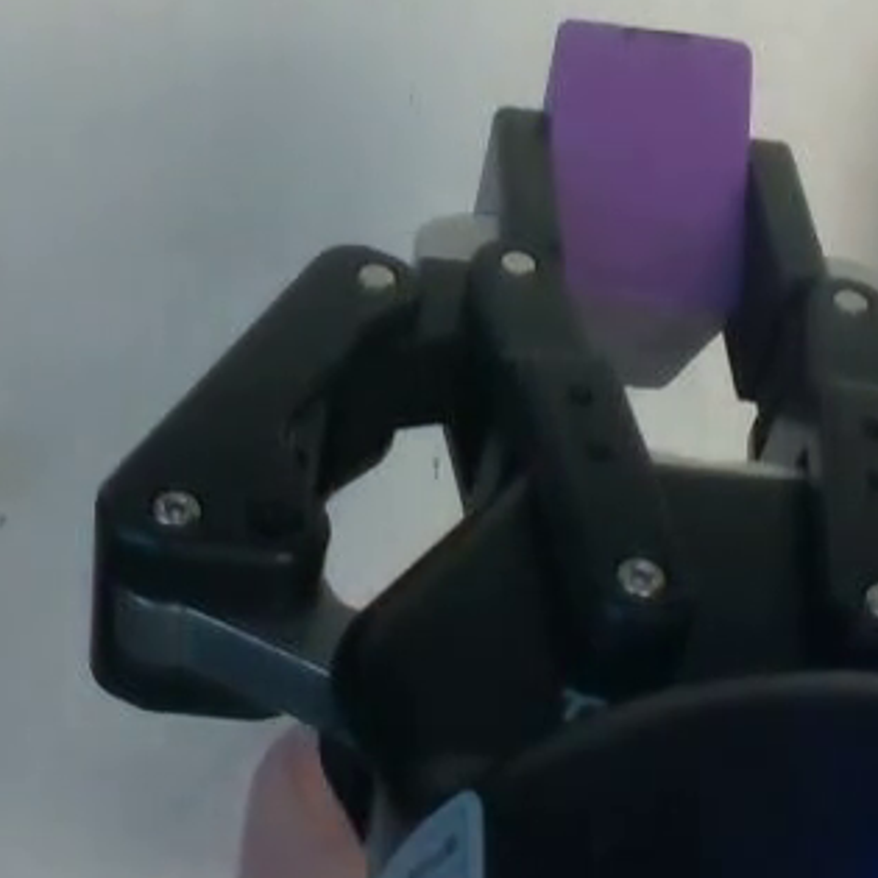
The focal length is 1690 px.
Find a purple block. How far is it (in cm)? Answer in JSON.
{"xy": [650, 107], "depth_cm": 22.0}
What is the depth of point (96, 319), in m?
0.407
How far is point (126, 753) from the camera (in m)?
0.482
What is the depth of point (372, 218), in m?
0.392
